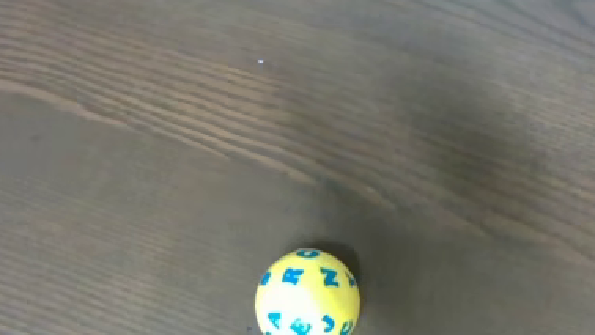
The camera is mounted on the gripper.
- less depth (point <70, 132> vs point <402, 260>): point <402, 260>
- less depth (point <189, 96> vs point <502, 283>): point <502, 283>
- depth at point <90, 220> (cm): 40
- point <392, 161> distance from lens (cm): 40
- depth reading for point <150, 110> (cm): 44
- direct distance point <502, 283>–point <402, 260> (cm): 8
